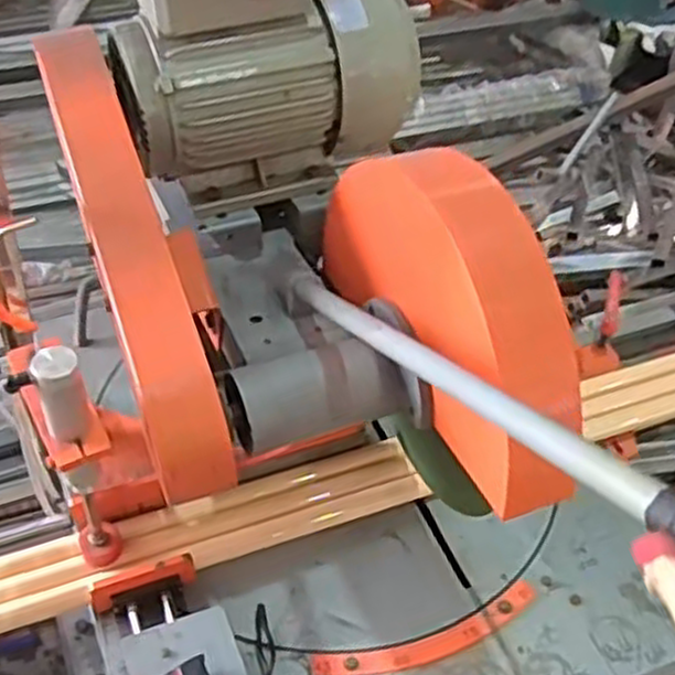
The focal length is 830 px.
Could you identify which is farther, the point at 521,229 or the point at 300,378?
the point at 300,378

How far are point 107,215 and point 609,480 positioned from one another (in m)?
0.55

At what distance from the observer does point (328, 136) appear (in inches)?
38.39

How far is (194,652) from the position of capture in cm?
76.4

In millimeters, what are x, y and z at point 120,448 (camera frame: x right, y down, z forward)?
(-260, 133, 984)

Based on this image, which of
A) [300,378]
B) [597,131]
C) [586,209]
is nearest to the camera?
[300,378]

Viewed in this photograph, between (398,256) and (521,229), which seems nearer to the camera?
(521,229)

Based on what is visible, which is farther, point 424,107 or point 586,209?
point 424,107

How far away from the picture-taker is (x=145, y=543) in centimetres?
86.5

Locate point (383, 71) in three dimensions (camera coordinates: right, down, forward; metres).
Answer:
(0.050, -0.293, 0.945)

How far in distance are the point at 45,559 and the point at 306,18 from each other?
2.094 feet

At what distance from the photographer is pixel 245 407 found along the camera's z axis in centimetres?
74.7

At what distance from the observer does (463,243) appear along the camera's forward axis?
0.66 metres

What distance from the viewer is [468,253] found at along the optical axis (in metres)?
0.65

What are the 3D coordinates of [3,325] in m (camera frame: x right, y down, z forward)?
(-0.353, -0.012, 0.873)

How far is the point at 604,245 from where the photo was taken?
2067 millimetres

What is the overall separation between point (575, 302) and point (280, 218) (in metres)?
1.18

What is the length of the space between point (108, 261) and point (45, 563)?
0.33 meters

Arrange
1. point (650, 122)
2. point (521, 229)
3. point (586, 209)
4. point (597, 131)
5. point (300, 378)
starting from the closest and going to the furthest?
point (521, 229) → point (300, 378) → point (586, 209) → point (597, 131) → point (650, 122)

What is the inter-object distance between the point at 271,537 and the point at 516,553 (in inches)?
10.62

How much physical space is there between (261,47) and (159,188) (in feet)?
0.81

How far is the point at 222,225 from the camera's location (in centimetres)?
95.2

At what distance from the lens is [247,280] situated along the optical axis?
0.91m
